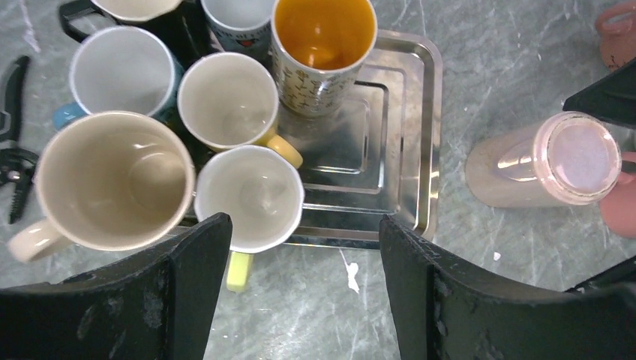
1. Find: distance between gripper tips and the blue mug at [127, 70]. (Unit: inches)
About 9.4 inches straight-line.
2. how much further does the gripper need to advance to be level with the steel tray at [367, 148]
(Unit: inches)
Still 7.5 inches.
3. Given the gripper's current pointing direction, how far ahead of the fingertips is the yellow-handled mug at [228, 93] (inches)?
7.1 inches in the pointing direction.
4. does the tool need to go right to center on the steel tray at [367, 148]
yes
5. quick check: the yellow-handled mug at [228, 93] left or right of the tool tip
Pretty sure it's left.
